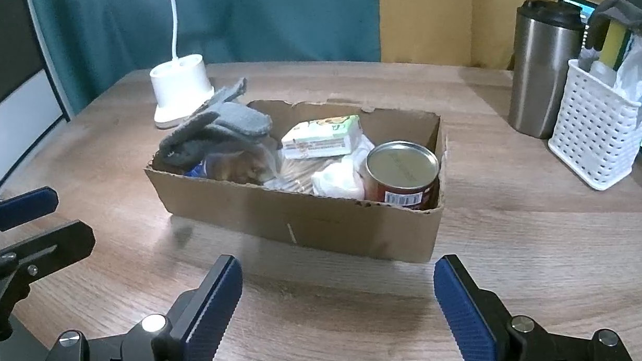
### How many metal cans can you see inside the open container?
There is one metal can inside it.

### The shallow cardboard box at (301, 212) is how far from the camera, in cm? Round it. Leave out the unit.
23

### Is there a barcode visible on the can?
Yes, a barcode is visible on the can's label.

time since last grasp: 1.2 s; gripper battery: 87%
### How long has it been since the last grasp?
It has been 1.2 s since the last grasp.

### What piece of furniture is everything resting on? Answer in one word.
Table

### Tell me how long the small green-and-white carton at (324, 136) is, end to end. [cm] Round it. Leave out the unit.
7

